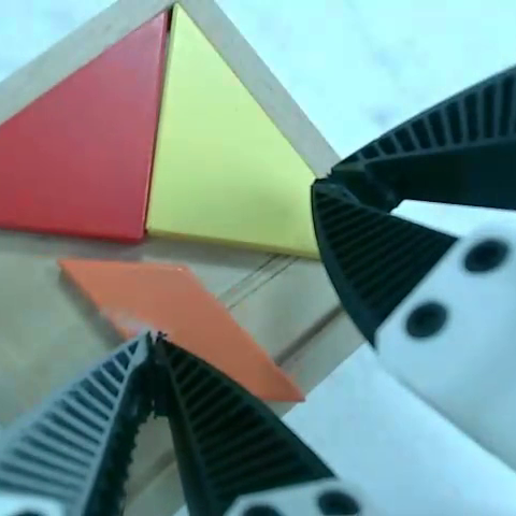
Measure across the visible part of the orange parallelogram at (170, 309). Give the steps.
Real span ≈ 6.5 cm
Edges: (62, 261), (266, 352)
Span in pixels = √((266 − 62)² + (352 − 261)²) = 223 px
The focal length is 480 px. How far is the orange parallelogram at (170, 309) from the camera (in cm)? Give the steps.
Depth = focal length × real span / span in pixels = 480 × 6.5 / 223 = 14.0 cm
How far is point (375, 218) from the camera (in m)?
0.10
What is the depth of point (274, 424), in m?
0.09
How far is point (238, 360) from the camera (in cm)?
13.8
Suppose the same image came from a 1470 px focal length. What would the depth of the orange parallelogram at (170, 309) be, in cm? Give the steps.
Depth = focal length × real span / span in pixels = 1470 × 6.5 / 223 = 42.8 cm
